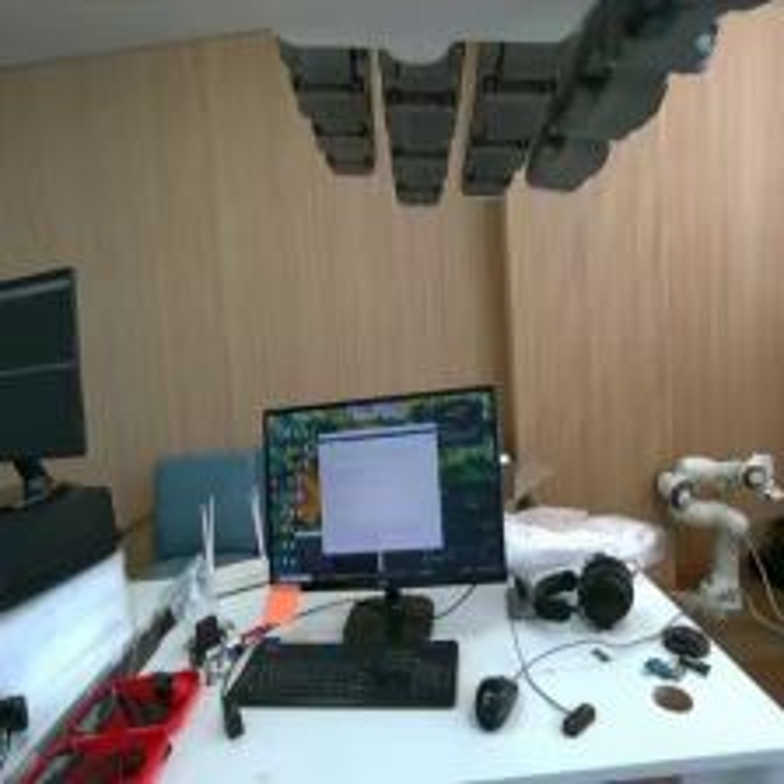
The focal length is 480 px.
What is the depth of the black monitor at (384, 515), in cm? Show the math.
Real size ≈ 55.0 cm
Opposite edges: (266, 523), (503, 508)
Size in the image = √((503 − 266)² + (523 − 508)²) = 237 px
Distance = focal length × real size ÷ size in the image = 480 × 55.0 ÷ 237 = 111.4 cm
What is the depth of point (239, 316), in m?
2.90
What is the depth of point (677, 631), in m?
0.94
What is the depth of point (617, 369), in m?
2.62
